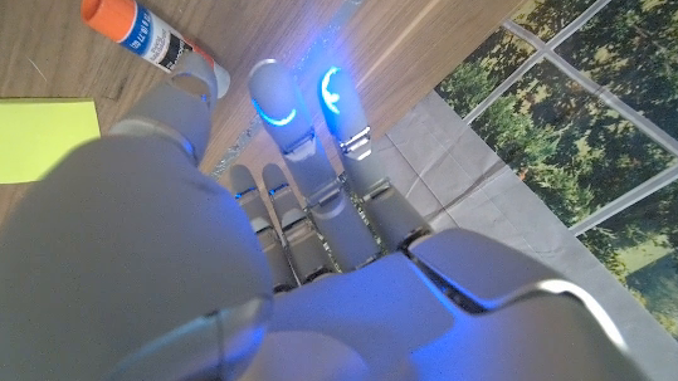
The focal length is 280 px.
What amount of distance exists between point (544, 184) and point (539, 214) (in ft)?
0.124

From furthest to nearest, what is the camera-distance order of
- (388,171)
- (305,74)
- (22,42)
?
(388,171)
(305,74)
(22,42)

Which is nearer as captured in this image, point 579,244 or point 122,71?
point 122,71

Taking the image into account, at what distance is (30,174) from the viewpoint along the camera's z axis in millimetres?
212

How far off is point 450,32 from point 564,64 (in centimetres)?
15.7

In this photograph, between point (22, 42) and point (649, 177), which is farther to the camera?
point (649, 177)

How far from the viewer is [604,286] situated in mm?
365

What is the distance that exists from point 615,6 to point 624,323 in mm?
355

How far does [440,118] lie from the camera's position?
0.480 m

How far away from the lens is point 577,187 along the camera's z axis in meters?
0.387

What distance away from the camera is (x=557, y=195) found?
396 mm

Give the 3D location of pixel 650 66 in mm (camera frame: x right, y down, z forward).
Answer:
(362, -132, 369)

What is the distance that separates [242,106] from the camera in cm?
29.0

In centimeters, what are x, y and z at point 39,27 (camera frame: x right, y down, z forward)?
(-17.9, -9.0, 15.8)

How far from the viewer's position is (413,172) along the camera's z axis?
49.3cm

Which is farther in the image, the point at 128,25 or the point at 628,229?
the point at 628,229

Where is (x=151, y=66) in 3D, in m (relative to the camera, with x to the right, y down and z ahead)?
(-0.145, -0.088, 0.210)

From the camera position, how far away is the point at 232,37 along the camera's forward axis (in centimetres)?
23.0

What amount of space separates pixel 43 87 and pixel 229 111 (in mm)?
139

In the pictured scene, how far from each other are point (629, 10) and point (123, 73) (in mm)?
558

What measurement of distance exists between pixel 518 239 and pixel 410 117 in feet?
0.780

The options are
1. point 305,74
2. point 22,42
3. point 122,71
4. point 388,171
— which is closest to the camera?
point 22,42

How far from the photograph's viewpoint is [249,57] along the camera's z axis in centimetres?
25.2
